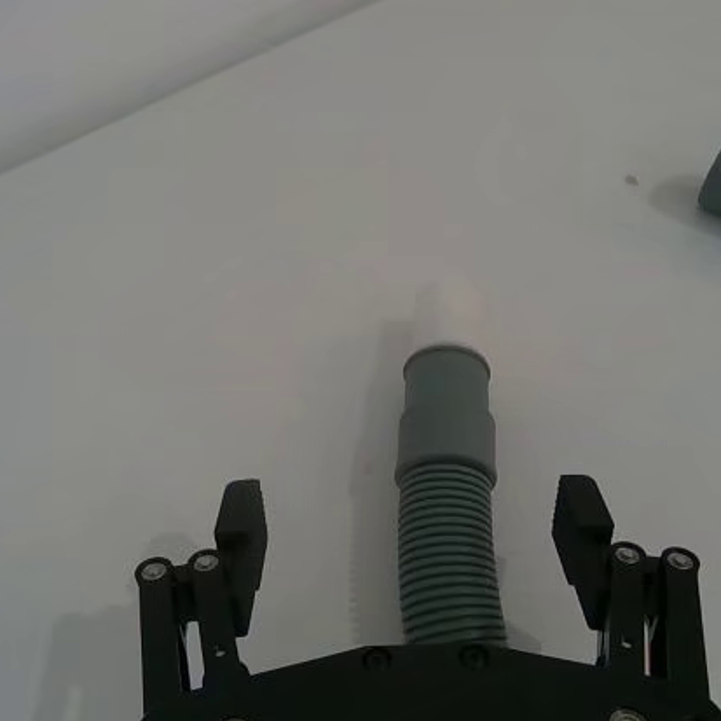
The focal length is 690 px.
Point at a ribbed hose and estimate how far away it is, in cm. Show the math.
Position in the image: (447, 563)
Edges: (398, 560), (492, 551)
Size in pixels = √((492 - 398)² + (560 - 551)²) = 94 px
Actual size ≈ 2.1 cm
Depth = focal length · actual size / size in pixels = 690 · 2.1 / 94 = 15.4 cm
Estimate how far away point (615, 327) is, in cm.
22.7
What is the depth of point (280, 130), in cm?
29.2
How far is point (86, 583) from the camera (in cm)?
18.9
